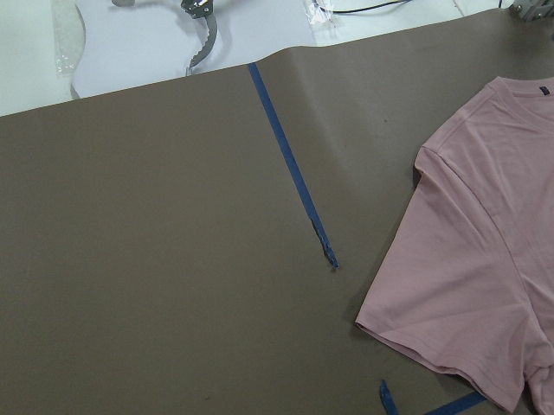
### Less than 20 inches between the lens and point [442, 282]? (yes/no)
yes

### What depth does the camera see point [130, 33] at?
22.8 inches

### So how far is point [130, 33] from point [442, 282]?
20.8 inches

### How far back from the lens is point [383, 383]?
13.9 inches

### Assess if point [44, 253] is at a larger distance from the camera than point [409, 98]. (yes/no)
no

